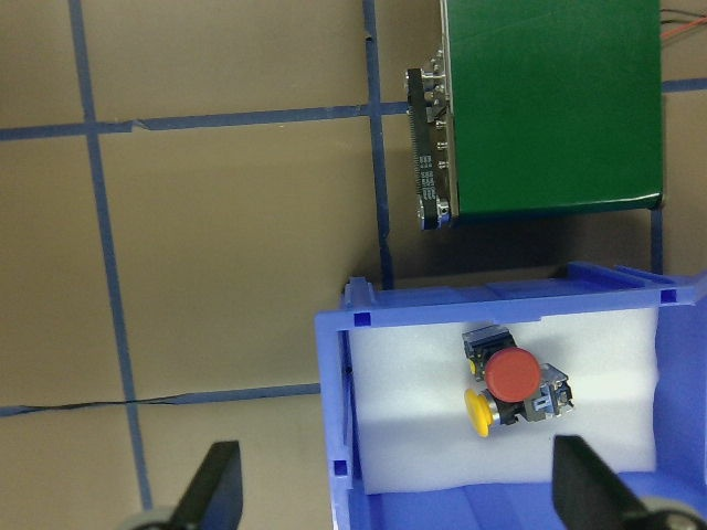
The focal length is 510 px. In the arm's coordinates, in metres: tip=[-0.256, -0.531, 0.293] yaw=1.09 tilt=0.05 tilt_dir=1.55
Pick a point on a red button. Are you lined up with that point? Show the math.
Red button: pixel (512, 378)
Spot straight below the gripper: (358, 305)
Offset right in the picture ≈ 0.103 m
Offset up in the picture ≈ -0.039 m
Picture right, in the arm's axes = (cos(yaw), sin(yaw)) = (cos(1.09), sin(1.09)) = (0.462, 0.887)
Picture up, in the arm's axes = (-sin(yaw), cos(yaw)) = (-0.887, 0.462)
Move = offset right · picture right + offset up · picture up = 0.103 · (0.462, 0.887) + (-0.039) · (-0.887, 0.462) = (0.082, 0.073) m
New position = tip + move = (-0.256, -0.531) + (0.082, 0.073) = (-0.174, -0.458) m
Length of the move = √(0.082² + 0.073²) = 0.110 m
Lined up (within 0.02 m)? 0.110 ≥ 0.02, so no
